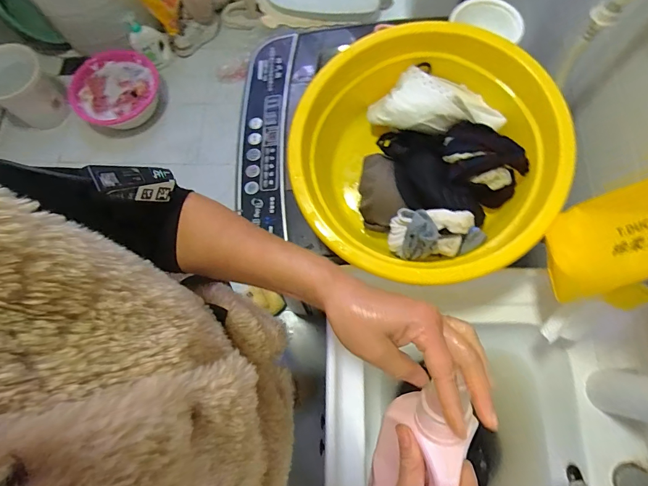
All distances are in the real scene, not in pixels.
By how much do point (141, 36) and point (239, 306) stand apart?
1.563 m

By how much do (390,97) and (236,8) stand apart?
4.951ft

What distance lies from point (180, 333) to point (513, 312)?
1.681 feet

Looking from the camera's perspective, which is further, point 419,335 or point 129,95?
point 129,95

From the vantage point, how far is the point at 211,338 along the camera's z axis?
322 millimetres

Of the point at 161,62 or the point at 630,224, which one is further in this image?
the point at 161,62

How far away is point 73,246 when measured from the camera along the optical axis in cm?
22.2

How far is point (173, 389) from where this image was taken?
234 mm

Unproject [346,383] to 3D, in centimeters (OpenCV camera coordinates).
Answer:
(3.4, 21.2, 56.9)

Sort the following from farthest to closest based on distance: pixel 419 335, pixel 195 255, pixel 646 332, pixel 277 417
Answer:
pixel 646 332 > pixel 277 417 > pixel 195 255 > pixel 419 335

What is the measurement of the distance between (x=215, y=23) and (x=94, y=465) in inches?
75.54

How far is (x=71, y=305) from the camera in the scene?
21.9cm

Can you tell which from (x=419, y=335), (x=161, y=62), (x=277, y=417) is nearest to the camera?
(x=419, y=335)

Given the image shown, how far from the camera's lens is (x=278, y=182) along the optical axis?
65.7 centimetres

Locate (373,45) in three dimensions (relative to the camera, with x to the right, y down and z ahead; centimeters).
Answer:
(7.0, -28.3, 54.2)

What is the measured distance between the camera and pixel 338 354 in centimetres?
57.7

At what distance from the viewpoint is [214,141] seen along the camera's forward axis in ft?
5.374

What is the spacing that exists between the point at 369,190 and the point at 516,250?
0.214 meters

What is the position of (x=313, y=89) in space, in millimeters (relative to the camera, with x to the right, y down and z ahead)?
(-14, -218, 538)

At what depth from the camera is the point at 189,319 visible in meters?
0.293

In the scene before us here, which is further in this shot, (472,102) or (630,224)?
(472,102)

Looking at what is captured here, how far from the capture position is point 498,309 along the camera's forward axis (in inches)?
23.22

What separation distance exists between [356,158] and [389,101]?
110mm
